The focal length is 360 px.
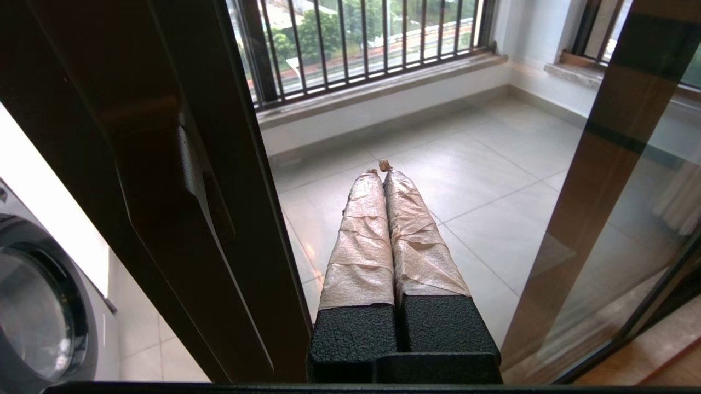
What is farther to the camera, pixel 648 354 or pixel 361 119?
pixel 361 119

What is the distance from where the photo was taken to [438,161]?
1949 mm

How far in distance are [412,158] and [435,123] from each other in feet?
1.290

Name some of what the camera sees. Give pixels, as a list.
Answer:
- black handle (159, 180)

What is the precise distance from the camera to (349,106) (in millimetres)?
2015

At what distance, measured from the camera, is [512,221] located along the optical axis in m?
1.621

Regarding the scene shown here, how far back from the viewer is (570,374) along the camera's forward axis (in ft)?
3.230

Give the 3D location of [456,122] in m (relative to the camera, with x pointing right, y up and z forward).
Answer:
(0.645, 0.502, 2.215)

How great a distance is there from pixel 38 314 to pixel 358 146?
61.88 inches

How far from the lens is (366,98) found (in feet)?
6.713

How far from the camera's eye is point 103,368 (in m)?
1.017

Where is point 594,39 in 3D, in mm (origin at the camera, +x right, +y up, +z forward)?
(1554, 1057, 2270)

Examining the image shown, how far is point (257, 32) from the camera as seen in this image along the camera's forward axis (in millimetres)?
1741

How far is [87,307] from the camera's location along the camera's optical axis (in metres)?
0.986

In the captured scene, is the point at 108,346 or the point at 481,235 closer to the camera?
the point at 108,346

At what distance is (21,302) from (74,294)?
20.1cm

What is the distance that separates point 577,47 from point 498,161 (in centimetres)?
109.8
